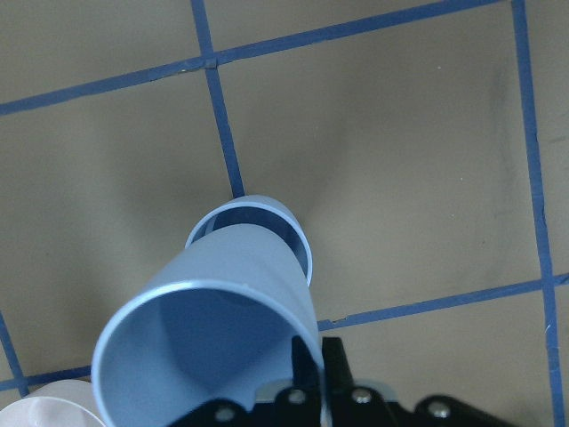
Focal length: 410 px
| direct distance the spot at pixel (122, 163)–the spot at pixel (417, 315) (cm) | 28.5 |
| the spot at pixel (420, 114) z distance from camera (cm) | 33.1 |
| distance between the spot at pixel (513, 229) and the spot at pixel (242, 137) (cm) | 24.0 |
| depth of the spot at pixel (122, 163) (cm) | 34.3 |
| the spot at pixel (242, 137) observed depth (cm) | 33.7 |
